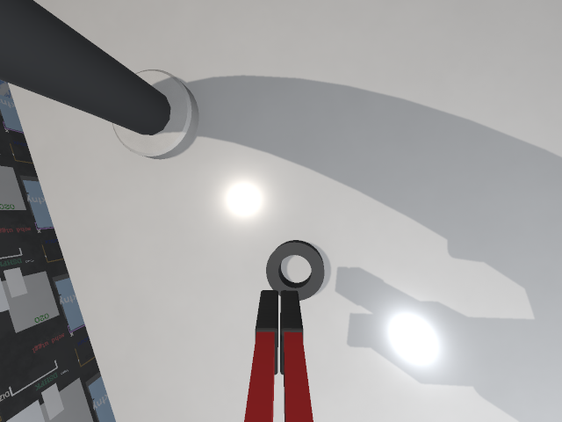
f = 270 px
depth from camera for the surface at (344, 416)
I need it in cm. Number only. 27.0
I'm wondering how far the surface at (97, 285) is from the surface at (561, 233). I need it in cm. Number only. 47.6
In terms of distance to the camera, which is greater: the surface at (561, 233) or the surface at (205, 388)? surface at (205, 388)
So how far away from us is the surface at (97, 285) in this picture in cm? Number only. 30.5
